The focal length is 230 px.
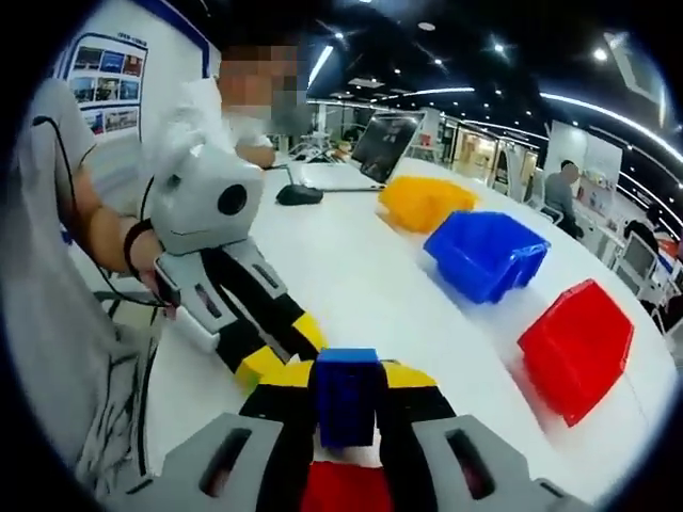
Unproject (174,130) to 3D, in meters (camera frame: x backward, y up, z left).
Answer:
(-0.095, 0.081, 0.110)

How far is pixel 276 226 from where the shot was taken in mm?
366

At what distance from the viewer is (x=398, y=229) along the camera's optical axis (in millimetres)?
392

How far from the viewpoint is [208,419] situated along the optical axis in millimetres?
107

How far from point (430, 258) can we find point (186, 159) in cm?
31.6

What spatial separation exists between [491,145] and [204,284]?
241.46 inches

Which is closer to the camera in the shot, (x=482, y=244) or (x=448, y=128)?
(x=482, y=244)

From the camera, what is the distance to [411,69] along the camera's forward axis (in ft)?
10.539

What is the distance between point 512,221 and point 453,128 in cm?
611.6

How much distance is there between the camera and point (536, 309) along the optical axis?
0.748 feet

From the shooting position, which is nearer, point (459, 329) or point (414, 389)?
point (414, 389)

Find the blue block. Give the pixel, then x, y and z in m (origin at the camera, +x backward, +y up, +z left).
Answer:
[347, 395], at (-0.096, -0.068, -0.001)

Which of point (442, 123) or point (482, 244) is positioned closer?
point (482, 244)

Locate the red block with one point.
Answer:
(344, 485)

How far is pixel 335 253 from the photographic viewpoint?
0.309 meters

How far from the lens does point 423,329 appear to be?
204 mm

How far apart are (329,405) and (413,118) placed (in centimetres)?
68.3

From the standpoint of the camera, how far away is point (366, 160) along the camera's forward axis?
2.319 ft

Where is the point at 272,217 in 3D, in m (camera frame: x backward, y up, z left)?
(-0.399, 0.075, 0.136)
